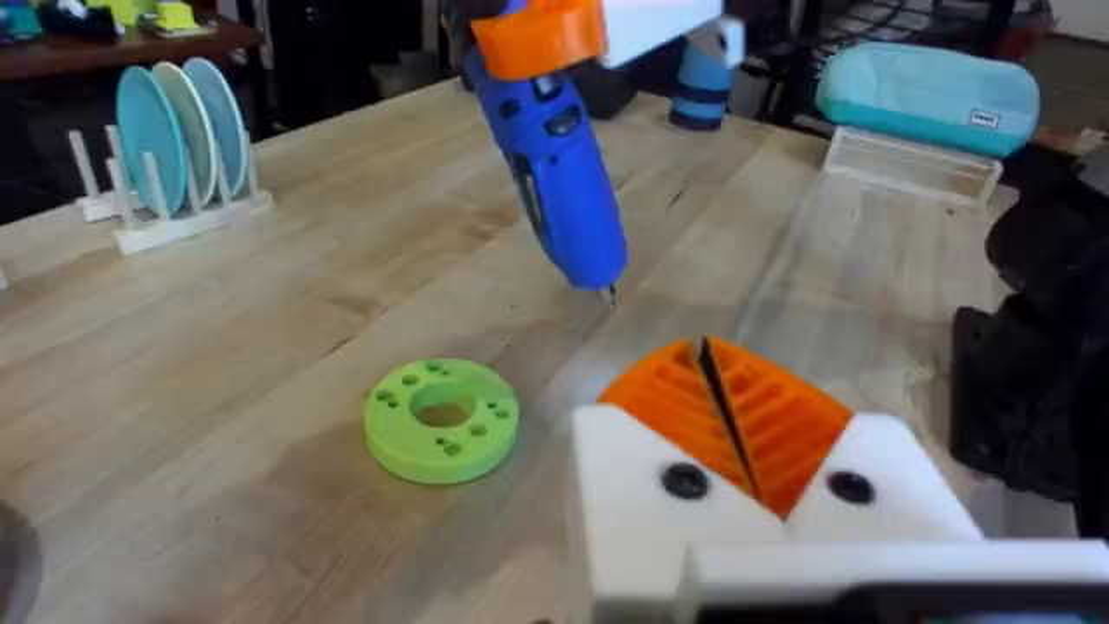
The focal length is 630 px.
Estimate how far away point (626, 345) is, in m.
0.462
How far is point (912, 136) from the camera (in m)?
0.749
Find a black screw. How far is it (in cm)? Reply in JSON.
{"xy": [683, 477], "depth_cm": 11.4}
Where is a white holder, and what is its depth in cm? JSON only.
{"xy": [922, 170], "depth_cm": 75.1}
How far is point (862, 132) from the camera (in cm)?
76.5
